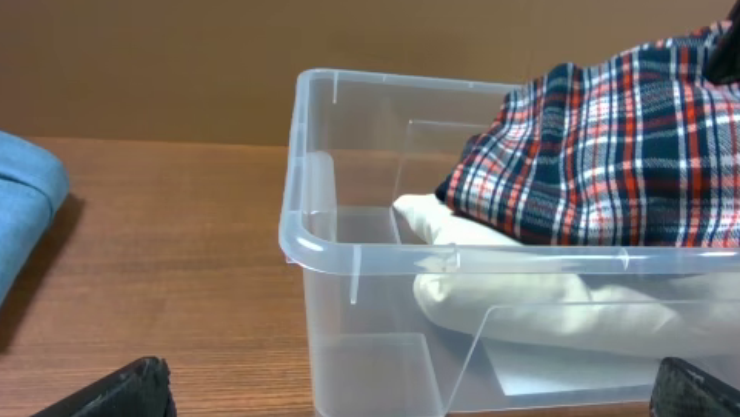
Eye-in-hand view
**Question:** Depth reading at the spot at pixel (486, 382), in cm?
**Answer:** 27.5 centimeters.

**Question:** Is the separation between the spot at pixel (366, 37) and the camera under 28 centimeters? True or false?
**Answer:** False.

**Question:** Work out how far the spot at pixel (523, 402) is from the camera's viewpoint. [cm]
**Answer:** 29.6 centimeters.

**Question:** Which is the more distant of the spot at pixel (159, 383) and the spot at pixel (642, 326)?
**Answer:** The spot at pixel (642, 326).

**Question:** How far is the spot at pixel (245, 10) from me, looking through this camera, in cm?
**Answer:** 53.3 centimeters.

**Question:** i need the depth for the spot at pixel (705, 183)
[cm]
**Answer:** 25.0 centimeters.

